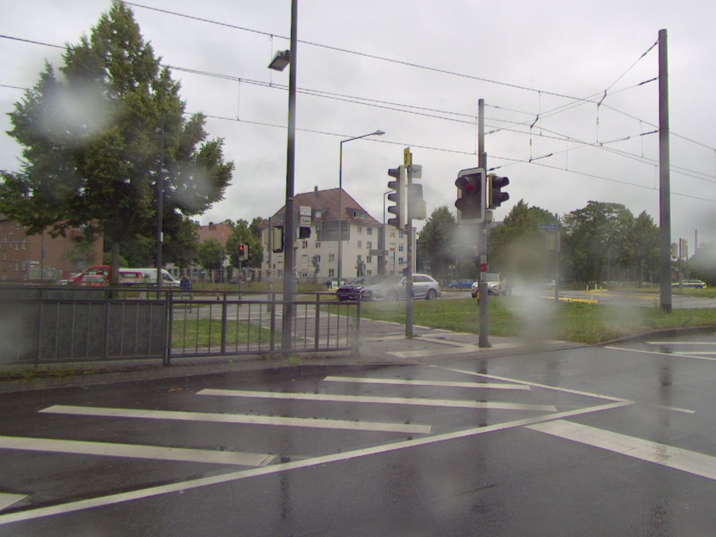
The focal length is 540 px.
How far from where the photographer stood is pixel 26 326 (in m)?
6.59

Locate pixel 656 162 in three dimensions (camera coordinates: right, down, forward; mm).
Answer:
(9294, -3160, 16268)

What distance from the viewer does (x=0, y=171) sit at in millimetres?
27101

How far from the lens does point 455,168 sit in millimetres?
9976

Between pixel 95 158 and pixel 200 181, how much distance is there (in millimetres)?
5614

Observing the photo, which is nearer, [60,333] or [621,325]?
[60,333]

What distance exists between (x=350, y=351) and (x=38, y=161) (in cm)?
2627

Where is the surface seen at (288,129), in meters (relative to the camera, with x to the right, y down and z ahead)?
(-1.02, -2.02, 8.26)

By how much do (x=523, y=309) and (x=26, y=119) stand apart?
24.8 meters

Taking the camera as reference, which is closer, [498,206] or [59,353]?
[59,353]

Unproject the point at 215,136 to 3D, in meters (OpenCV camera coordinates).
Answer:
(-7.93, -7.15, 31.04)

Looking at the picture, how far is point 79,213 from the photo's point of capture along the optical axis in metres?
28.5

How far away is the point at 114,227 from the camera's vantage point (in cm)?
2918

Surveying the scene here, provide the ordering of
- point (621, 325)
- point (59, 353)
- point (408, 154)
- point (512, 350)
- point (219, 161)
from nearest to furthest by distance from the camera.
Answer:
point (59, 353), point (512, 350), point (621, 325), point (408, 154), point (219, 161)

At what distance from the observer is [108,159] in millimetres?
25235

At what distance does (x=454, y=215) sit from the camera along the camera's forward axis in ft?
32.8

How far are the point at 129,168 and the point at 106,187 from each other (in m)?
4.66

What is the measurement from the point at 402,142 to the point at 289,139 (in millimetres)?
4734

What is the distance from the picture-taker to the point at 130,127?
26.7 m

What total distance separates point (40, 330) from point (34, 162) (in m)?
25.6

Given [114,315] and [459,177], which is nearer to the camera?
[114,315]

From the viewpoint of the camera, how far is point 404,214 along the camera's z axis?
12190 millimetres

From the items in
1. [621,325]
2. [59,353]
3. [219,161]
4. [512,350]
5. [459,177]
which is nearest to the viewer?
[59,353]
